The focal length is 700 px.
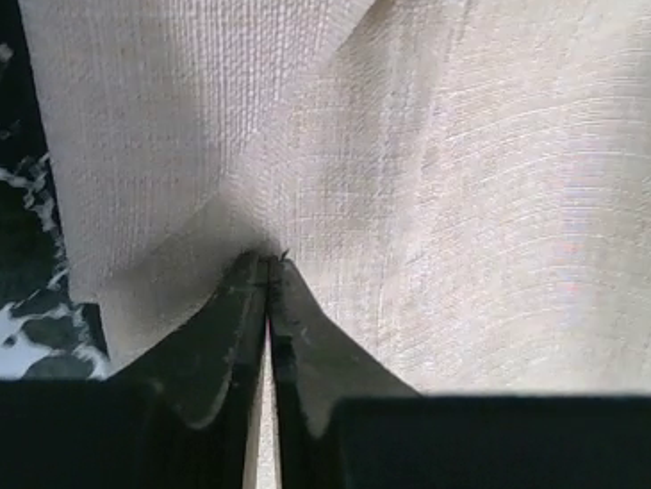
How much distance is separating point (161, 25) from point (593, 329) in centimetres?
15.5

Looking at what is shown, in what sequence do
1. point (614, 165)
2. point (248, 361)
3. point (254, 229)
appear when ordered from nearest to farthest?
point (248, 361), point (254, 229), point (614, 165)

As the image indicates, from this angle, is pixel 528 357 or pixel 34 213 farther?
pixel 528 357

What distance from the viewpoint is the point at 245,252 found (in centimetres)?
14.0

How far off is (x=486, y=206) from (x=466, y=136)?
0.024 metres

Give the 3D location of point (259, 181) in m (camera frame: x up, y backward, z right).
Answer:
(0.012, -0.132, -0.013)

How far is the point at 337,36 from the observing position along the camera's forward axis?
0.113m

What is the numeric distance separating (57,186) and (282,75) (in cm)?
4.4

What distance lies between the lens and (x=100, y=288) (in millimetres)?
130

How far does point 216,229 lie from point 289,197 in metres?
0.017

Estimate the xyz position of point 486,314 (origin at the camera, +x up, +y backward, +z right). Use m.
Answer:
(-0.019, -0.194, 0.043)

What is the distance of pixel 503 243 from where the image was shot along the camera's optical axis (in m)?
0.182

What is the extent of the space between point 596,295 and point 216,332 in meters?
0.135

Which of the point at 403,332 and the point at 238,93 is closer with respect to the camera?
the point at 238,93

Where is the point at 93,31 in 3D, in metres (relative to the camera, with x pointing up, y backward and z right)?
(0.033, -0.102, -0.036)

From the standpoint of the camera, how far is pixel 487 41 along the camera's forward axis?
5.47 inches

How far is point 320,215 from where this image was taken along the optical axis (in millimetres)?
146

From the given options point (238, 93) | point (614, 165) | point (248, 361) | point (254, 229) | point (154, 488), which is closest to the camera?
point (154, 488)

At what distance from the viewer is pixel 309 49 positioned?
111 mm

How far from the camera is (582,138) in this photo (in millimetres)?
171

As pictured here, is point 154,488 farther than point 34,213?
No

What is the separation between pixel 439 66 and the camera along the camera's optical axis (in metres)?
0.133

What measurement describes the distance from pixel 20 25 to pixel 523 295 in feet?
0.475
